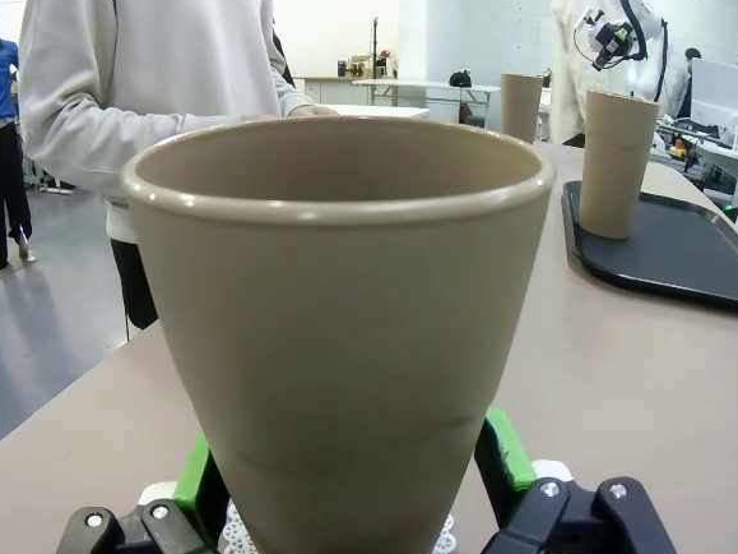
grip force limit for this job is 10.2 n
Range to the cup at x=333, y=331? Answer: 5.7 centimetres or so.
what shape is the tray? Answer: it's a rectangle with rounded corners.
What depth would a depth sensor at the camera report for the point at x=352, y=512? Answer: Close to 8.2 centimetres.
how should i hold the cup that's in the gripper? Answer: grip it gently around the sides and keep it upright.
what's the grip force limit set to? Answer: it's set to 10.2 n.
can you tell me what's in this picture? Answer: a gripper is around a beige cup at a table, with more cups, a dark tray, a person in a light sweatshirt and a robot arm in the background.
